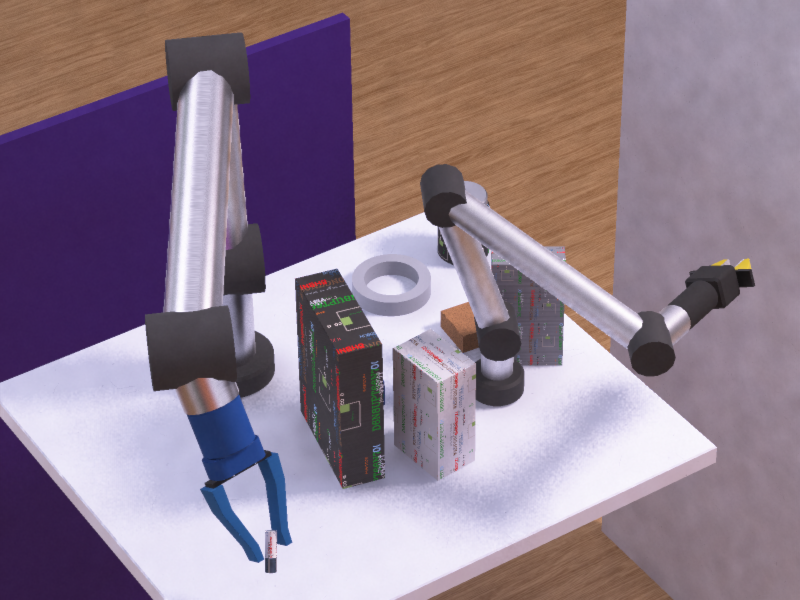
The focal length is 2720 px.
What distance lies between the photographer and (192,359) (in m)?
3.138

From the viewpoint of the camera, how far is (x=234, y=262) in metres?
3.491

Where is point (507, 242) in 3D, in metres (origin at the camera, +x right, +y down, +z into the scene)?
(0.133, -0.071, 3.362)

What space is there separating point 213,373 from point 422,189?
418 mm

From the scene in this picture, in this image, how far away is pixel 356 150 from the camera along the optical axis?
5482 mm

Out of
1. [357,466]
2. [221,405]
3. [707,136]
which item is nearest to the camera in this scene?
[221,405]

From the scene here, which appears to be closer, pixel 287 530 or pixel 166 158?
pixel 287 530

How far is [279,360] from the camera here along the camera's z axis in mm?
3667

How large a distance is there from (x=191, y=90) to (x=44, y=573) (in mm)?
1153

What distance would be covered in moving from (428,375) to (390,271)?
44.7 centimetres

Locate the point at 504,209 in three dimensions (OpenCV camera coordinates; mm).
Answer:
(204, -177, 5320)

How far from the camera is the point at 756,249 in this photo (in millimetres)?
3891

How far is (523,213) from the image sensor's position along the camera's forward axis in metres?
5.309

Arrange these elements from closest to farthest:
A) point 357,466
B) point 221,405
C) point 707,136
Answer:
1. point 221,405
2. point 357,466
3. point 707,136

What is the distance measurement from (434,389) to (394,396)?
10.3 cm

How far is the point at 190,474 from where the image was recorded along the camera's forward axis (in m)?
3.489

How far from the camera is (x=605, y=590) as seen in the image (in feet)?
14.730

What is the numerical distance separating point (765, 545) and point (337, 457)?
97.0cm

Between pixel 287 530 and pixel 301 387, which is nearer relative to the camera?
pixel 287 530

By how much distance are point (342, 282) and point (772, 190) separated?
70.8cm

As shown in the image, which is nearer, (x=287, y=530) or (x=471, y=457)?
(x=287, y=530)

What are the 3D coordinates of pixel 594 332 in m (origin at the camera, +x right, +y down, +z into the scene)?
(0.358, 0.060, 5.019)

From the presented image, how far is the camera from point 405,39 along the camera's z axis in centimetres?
580.1
